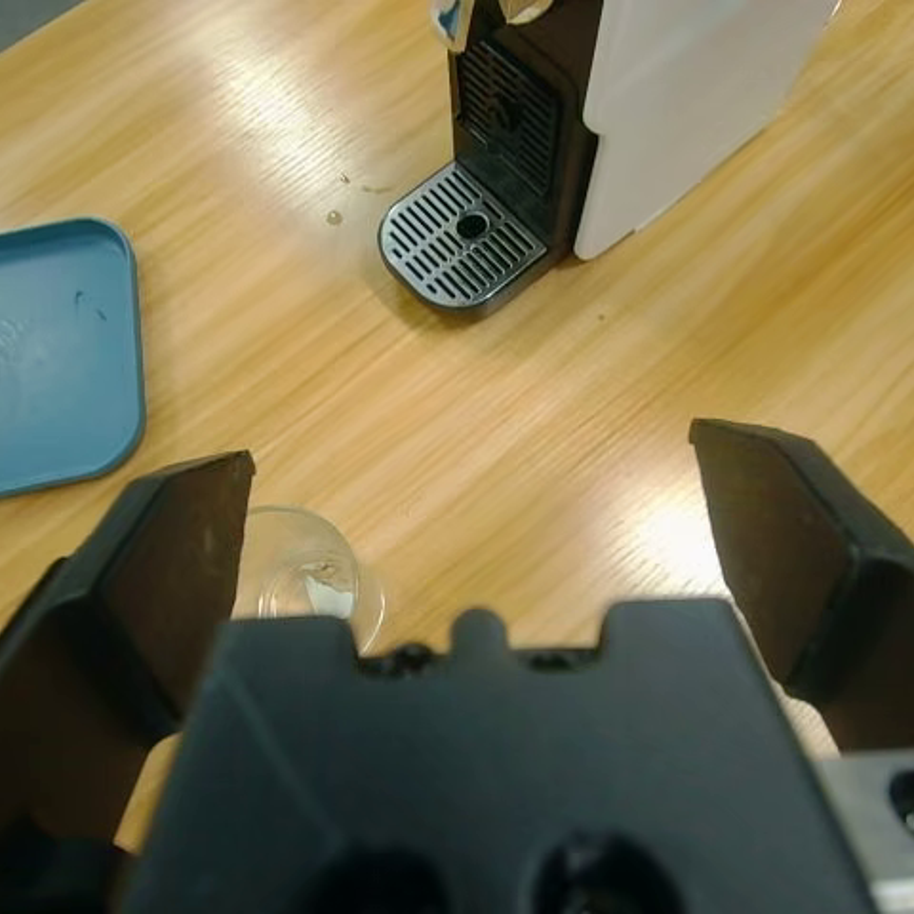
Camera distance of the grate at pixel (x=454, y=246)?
about 32.6 cm
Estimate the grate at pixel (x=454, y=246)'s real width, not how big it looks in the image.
about 8.1 cm
